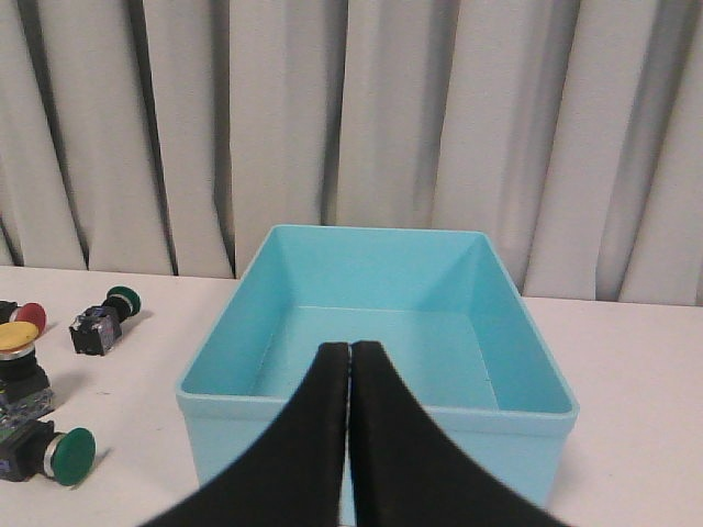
[request] how far apart the spot at column 499, row 133 and the spot at column 411, row 445
(Unit: millimetres) Just the number.
[reply] 542
[request] Depth to the spot at column 499, row 133, please. (Unit: millimetres) Just the number.
[reply] 575
[request] How far off is the spot at column 387, row 129 from whoever took this picture, in millimetres? Just the number.
[reply] 594
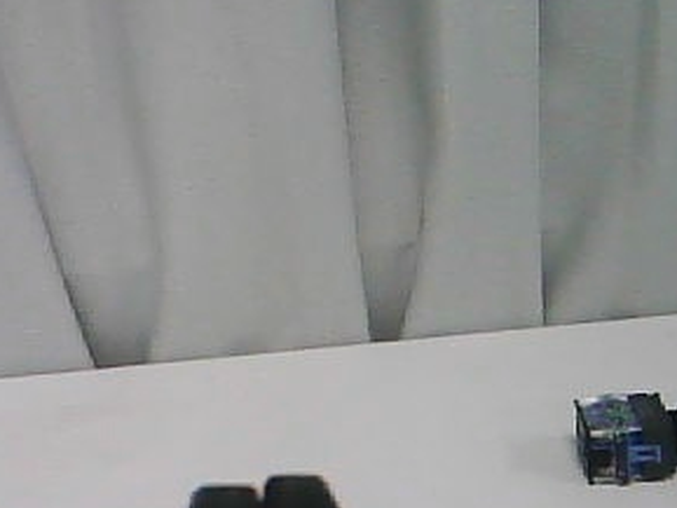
[request] how far apart the spot at column 160, row 139 and the spot at column 371, row 352
(Unit: millimetres) Just the number.
[reply] 166
[request] Depth to the spot at column 284, row 202, please. (Unit: millimetres) Just the number.
[reply] 612
[request] How far off is the spot at column 76, row 469 from whoever took this picture, in millimetres? Just the number.
[reply] 540
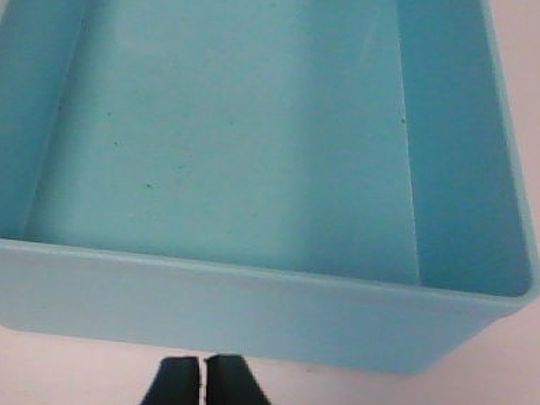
[request] how far apart the spot at column 169, row 217 and the spot at column 362, row 370
(Unit: millimetres) Just the number.
[reply] 129
[request] Depth to the spot at column 253, row 391, please. (Unit: millimetres) Just the number.
[reply] 98
[request] How far off is the spot at column 362, row 370 from whoever took this picture, in millimetres? Just the number.
[reply] 344
